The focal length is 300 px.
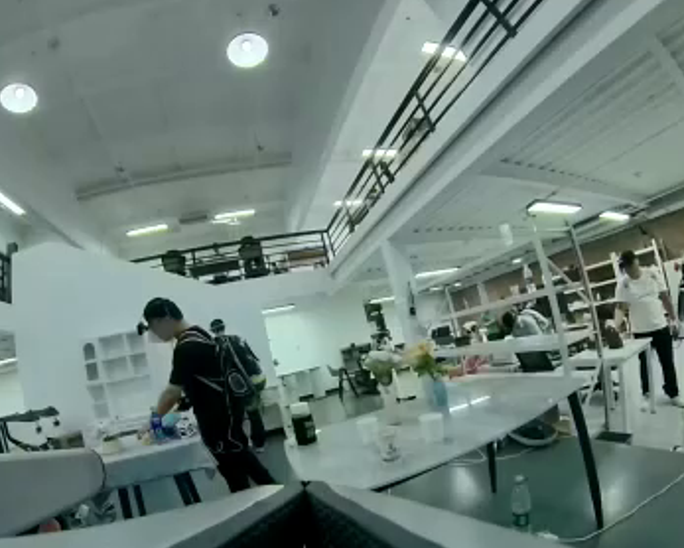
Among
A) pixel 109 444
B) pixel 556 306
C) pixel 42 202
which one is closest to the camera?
pixel 109 444

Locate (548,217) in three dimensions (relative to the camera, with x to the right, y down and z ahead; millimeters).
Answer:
(2782, -848, 3751)

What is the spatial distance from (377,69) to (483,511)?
17.230 ft

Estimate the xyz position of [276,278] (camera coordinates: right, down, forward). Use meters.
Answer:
(-1.301, 0.080, 5.941)

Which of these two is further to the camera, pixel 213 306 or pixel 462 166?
pixel 213 306

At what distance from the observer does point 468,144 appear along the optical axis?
2575 mm

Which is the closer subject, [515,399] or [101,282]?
[515,399]

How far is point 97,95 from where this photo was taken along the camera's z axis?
3.693 meters

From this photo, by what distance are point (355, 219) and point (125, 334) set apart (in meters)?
4.155

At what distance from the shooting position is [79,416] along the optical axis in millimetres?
2696

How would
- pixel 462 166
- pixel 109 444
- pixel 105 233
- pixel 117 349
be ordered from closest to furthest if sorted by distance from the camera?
pixel 109 444 < pixel 462 166 < pixel 117 349 < pixel 105 233

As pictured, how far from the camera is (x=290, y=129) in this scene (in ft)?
19.296

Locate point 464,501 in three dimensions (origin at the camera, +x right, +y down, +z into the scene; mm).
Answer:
(818, 1373, 1476)

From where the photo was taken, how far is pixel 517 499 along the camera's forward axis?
1.017 m

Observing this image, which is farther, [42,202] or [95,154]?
[95,154]

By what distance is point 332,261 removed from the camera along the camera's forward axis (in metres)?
6.104

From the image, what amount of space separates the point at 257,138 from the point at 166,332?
527.5 centimetres

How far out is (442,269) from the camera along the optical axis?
17.866ft

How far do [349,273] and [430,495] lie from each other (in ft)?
14.148

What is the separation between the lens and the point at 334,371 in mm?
5922

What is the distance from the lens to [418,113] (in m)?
3.568

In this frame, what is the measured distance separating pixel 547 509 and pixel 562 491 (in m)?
0.208

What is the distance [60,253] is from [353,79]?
5024 millimetres
